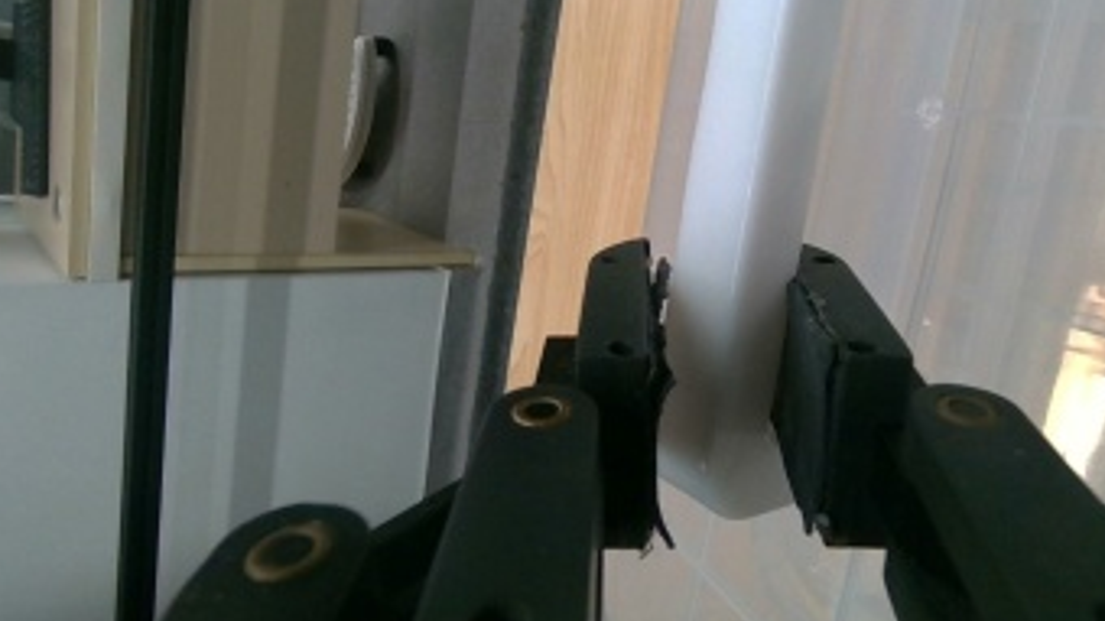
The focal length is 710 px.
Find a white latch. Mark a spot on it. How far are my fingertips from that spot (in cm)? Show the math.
Where the fingertips would meet: at (697, 305), depth ≈ 11.4 cm
White latch: at (726, 310), depth ≈ 9.5 cm
Ahead = object depth - fingertip depth = 9.5 - 11.4 = -1.9 cm
Right of the fingertips ≈ 0.2 cm
Down from the fingertips ≈ 0.0 cm
Distance = √(ahead² + right² + down²) = √((-1.9)² + 0.2² + 0.0²) = 1.9 cm
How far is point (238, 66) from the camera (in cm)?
121.0
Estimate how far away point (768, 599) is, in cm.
38.0
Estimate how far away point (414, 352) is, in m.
1.53
